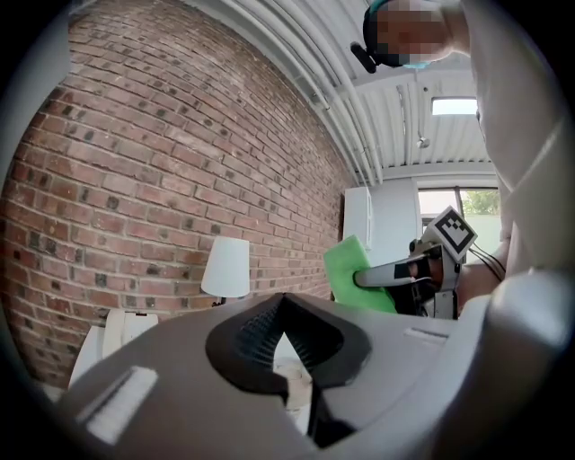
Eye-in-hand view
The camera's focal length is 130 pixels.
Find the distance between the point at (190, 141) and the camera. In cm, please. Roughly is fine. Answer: around 40cm
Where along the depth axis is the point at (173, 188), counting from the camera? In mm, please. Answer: around 377mm
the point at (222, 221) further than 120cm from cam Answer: no
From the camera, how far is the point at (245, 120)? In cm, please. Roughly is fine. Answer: around 58cm
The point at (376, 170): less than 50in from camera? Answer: no
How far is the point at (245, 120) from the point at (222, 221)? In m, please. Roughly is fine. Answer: around 0.54m
